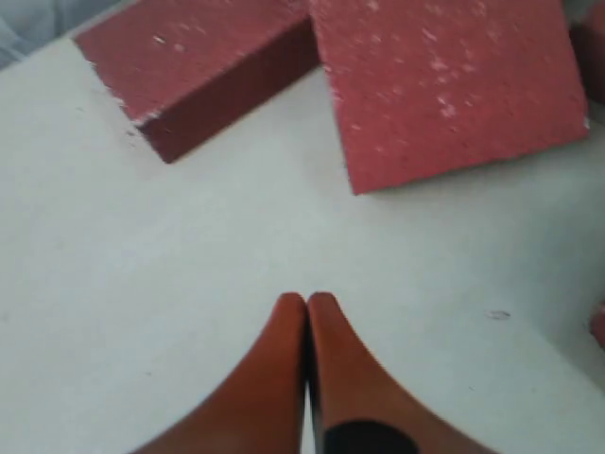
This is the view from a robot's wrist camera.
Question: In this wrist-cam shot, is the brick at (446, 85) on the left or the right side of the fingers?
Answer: Right.

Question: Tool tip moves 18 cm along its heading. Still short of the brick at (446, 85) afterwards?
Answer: Nope.

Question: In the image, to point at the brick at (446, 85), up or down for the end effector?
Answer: Up.

